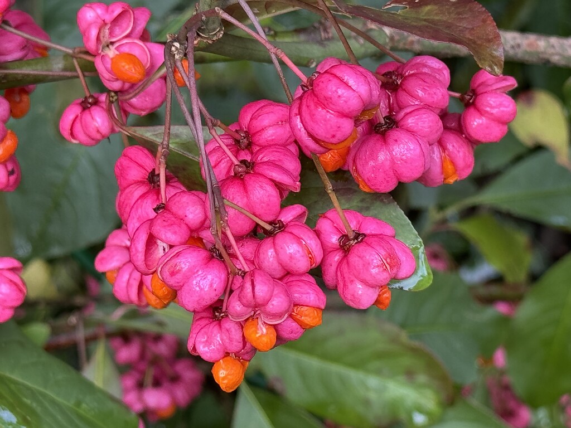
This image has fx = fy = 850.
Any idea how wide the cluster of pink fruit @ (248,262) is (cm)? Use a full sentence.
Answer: The cluster of pink fruit @ (248,262) is roughly 4.2 centimeters across.
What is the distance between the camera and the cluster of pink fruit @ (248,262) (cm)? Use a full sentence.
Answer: From where the picture was taken, the cluster of pink fruit @ (248,262) is about 12.3 centimeters away.
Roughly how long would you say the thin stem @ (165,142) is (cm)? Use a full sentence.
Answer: End to end, the thin stem @ (165,142) spans about 1.7 centimeters.
